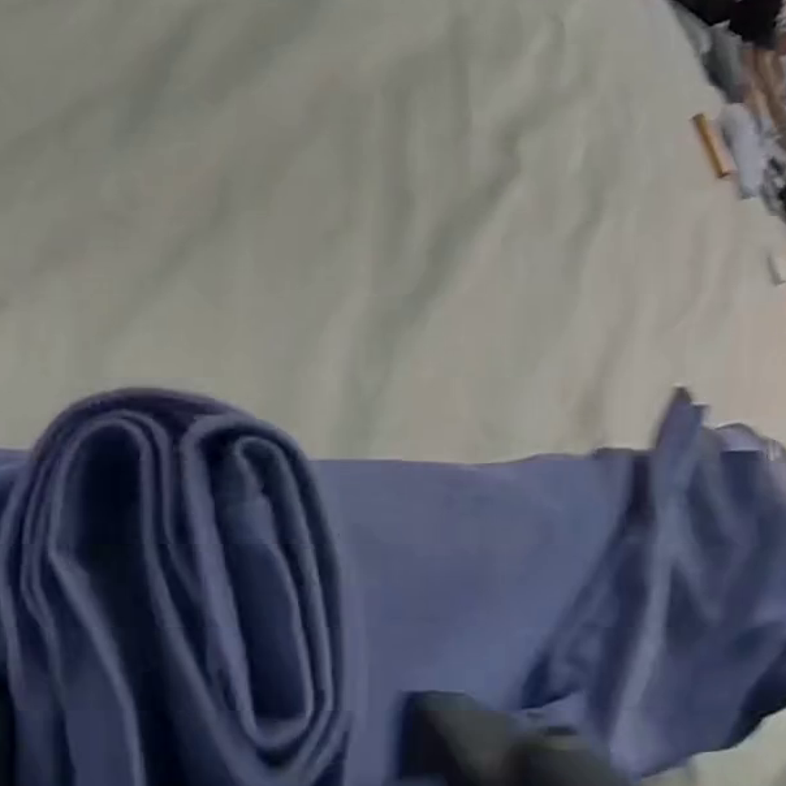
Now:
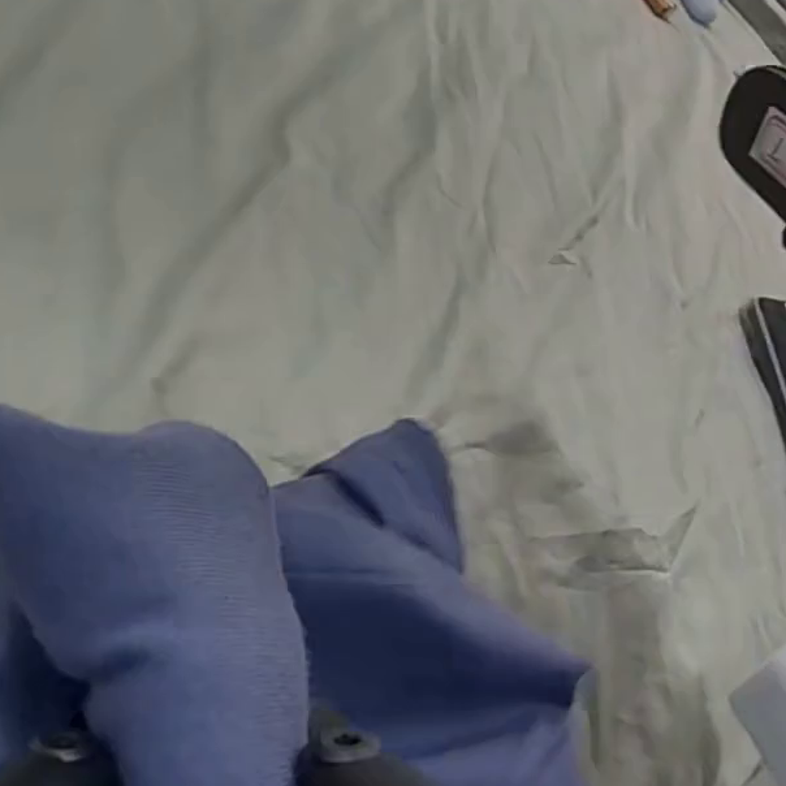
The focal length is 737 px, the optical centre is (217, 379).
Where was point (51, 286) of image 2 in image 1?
[359, 193]
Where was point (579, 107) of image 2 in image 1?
[682, 230]
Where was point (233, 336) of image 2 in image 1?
[486, 310]
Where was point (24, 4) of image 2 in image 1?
out of view
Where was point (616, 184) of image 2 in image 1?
[700, 305]
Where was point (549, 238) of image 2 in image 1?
[665, 329]
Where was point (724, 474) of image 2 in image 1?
hidden
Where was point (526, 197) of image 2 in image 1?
[654, 287]
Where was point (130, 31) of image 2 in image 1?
out of view
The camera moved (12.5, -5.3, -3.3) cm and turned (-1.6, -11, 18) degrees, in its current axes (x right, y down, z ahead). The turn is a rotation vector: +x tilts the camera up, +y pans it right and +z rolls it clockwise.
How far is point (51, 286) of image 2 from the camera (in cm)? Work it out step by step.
In image 1: (359, 193)
Lens distortion: small
With the camera's turn undone = (359, 193) rotated by (1.6, 11, -18) degrees = (439, 102)
Parallax in x = 439 - 51 = 388 px
Pixels from centre = 439 - 217 = 222 px
Depth = (focal length * move right - pixels from centre * move ahead) / parallax = (737 * 12.5 - 222 * (-3.3)) / 388 = (9212.5 - (-732.6)) / 388 = 9945.1 / 388 = 25.6 cm
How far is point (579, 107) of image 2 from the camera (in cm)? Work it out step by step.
In image 1: (682, 230)
Lens distortion: too large to triangulate
Depth by eye: about 40.4 cm
